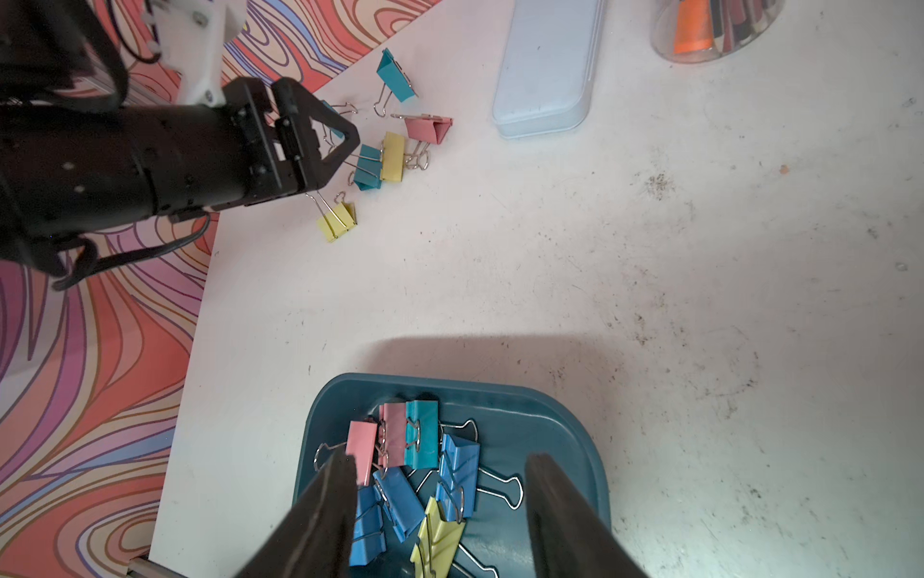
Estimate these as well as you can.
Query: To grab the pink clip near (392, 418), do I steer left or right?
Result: left
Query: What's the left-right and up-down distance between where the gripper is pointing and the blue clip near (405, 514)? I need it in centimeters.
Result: left: 3.6 cm, then down: 19.9 cm
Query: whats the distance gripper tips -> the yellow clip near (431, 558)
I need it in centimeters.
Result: 21.5 cm
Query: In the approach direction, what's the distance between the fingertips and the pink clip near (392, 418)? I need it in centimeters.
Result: 15.4 cm
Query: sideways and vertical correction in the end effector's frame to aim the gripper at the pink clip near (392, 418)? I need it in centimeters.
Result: left: 5.1 cm, then down: 14.4 cm
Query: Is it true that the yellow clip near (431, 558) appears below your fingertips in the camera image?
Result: yes
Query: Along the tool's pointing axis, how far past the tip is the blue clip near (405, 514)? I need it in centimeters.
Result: 10.6 cm
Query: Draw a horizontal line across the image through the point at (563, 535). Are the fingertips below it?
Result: no
